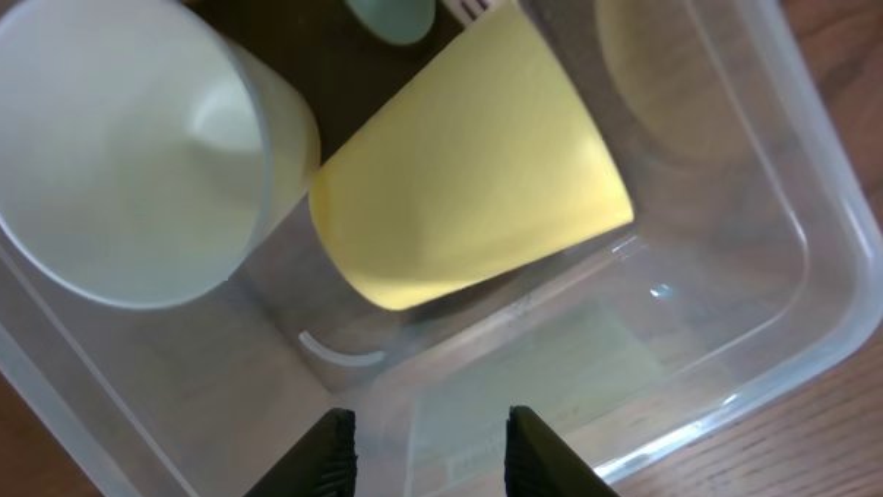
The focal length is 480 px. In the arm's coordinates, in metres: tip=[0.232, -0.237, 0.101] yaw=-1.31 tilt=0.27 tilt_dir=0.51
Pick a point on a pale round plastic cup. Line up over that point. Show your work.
Pale round plastic cup: at (138, 224)
Going straight down, the gripper lands at: (434, 292)
Error right in the image ≈ -0.088 m
Error up in the image ≈ 0.035 m
Image right, in the arm's axes = (cos(yaw), sin(yaw)) = (cos(-1.31), sin(-1.31)) = (0.258, -0.966)
Image up, in the arm's axes = (-sin(yaw), cos(yaw)) = (0.966, 0.258)
Move = error right × image right + error up × image up = -0.088 × (0.258, -0.966) + 0.035 × (0.966, 0.258) = (0.011, 0.094) m
Target = tip + move = (0.232, -0.237) + (0.011, 0.094) = (0.243, -0.143) m
Distance to move = √(0.011² + 0.094²) = 0.095 m
Lined up before moving (within 0.02 m)? 0.095 ≥ 0.02, so no
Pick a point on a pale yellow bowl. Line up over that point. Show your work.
Pale yellow bowl: at (468, 184)
Going straight down, the gripper lands at: (434, 292)
Error right in the image ≈ 0.011 m
Error up in the image ≈ 0.048 m
Image right, in the arm's axes = (cos(yaw), sin(yaw)) = (cos(-1.31), sin(-1.31)) = (0.258, -0.966)
Image up, in the arm's axes = (-sin(yaw), cos(yaw)) = (0.966, 0.258)
Move = error right × image right + error up × image up = 0.011 × (0.258, -0.966) + 0.048 × (0.966, 0.258) = (0.049, 0.002) m
Target = tip + move = (0.232, -0.237) + (0.049, 0.002) = (0.281, -0.235) m
Distance to move = √(0.049² + 0.002²) = 0.049 m
Lined up before moving (within 0.02 m)? 0.049 ≥ 0.02, so no
